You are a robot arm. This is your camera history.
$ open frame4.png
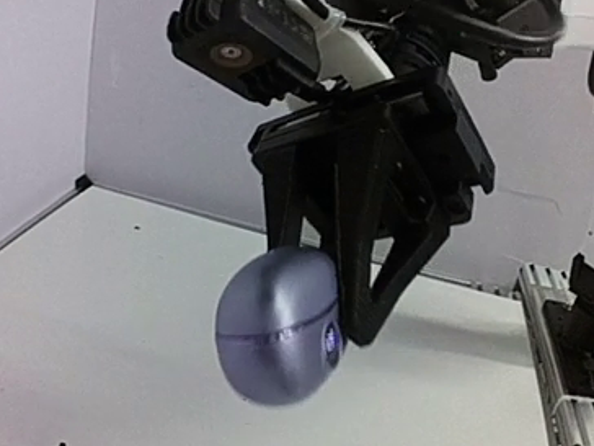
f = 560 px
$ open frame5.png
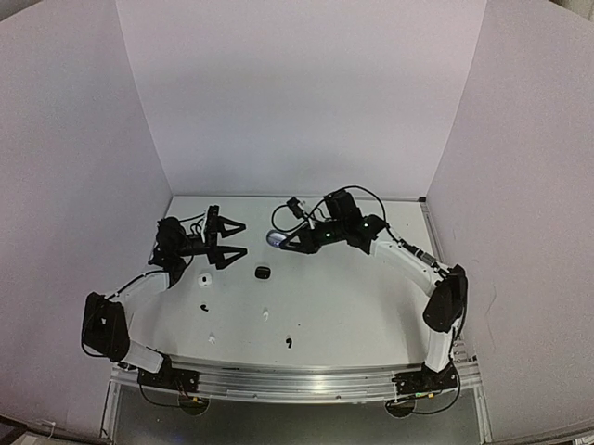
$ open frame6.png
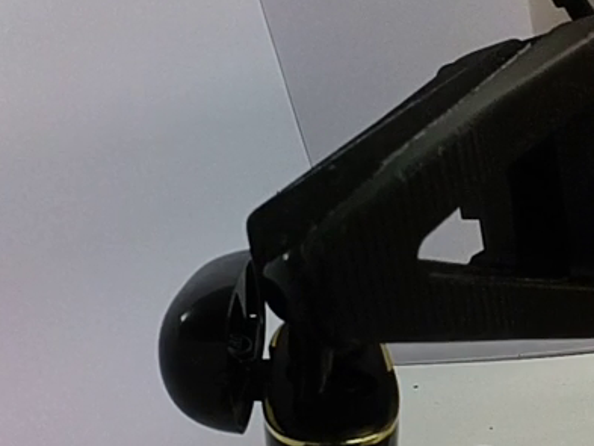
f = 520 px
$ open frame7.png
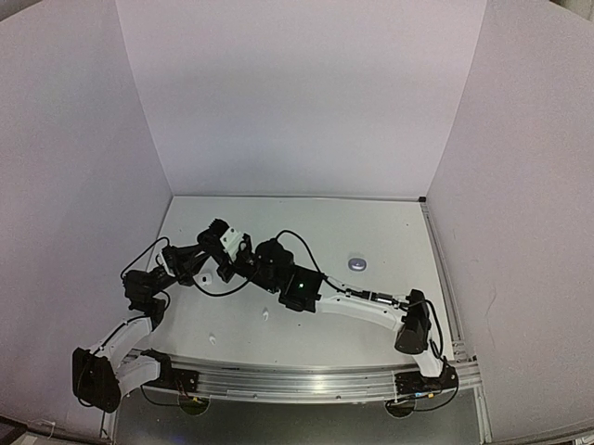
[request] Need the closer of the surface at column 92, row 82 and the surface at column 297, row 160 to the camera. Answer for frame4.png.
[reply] The closer one is the surface at column 297, row 160.
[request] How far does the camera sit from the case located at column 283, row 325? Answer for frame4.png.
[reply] Roughly 6.1 inches from the viewpoint.
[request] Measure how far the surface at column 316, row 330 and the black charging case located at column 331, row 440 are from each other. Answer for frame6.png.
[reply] Approximately 0.7 inches.
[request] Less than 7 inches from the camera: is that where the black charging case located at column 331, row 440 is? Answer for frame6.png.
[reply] yes
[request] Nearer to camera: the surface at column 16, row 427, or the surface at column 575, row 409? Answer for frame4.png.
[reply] The surface at column 16, row 427.
